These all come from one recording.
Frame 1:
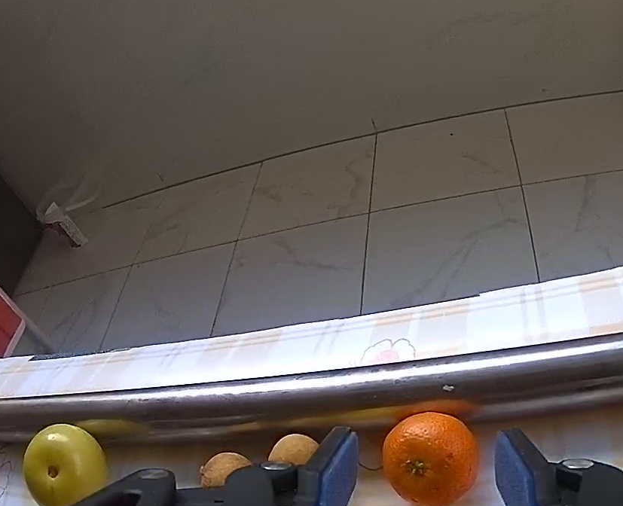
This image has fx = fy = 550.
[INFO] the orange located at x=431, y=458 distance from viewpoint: 18.1 centimeters.
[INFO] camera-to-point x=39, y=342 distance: 104.8 centimeters.
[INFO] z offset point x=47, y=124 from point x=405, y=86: 19.4 centimeters.
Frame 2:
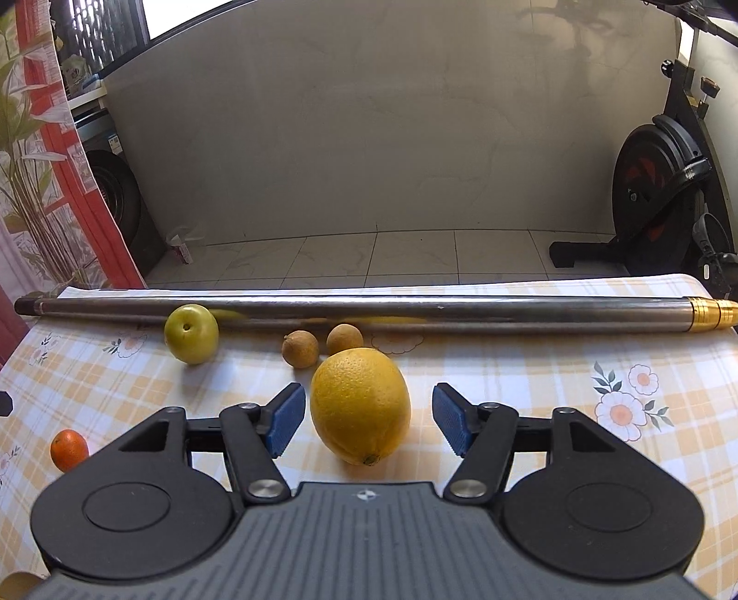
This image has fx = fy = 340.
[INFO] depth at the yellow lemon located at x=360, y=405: 15.8 centimeters.
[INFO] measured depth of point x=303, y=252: 131.5 centimeters.
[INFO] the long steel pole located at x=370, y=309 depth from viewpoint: 24.7 centimeters.
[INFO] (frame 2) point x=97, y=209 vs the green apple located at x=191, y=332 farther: Point x=97, y=209.
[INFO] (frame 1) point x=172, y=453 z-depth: 26.2 centimeters.
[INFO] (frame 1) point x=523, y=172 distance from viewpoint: 101.9 centimeters.
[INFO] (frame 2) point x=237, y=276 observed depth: 127.1 centimeters.
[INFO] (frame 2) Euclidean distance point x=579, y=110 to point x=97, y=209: 150.7 centimeters.
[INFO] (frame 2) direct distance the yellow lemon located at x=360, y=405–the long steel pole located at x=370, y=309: 9.9 centimeters.
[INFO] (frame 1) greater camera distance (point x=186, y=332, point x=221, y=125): Point x=221, y=125.
